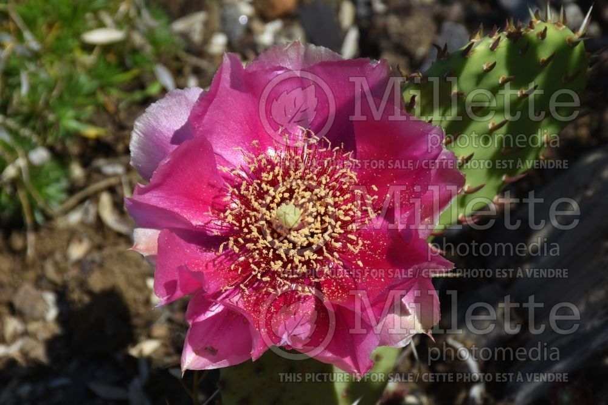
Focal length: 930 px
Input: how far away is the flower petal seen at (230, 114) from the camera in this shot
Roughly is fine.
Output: Estimated at 22 centimetres.
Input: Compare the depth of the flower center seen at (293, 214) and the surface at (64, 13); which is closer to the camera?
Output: The flower center seen at (293, 214) is the nearer one.
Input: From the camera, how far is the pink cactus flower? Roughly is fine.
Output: The pink cactus flower sits about 23 centimetres away.
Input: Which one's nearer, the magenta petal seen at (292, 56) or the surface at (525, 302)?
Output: The magenta petal seen at (292, 56), it seems.
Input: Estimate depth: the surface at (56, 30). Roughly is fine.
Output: I'd say 34 centimetres.
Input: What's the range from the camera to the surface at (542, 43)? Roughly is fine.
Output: Looks like 22 centimetres.
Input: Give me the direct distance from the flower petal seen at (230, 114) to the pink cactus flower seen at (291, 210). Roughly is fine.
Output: Roughly 3 centimetres.
